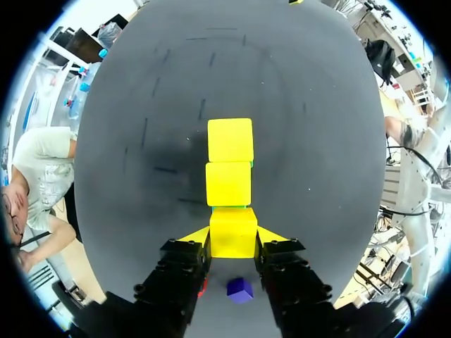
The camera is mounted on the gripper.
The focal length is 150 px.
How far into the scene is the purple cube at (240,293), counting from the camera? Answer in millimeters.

around 166 millimeters

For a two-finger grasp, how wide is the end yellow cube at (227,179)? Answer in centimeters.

around 3 centimeters

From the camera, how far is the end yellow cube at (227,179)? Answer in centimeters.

around 10 centimeters

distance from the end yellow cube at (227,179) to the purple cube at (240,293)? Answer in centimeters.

around 19 centimeters

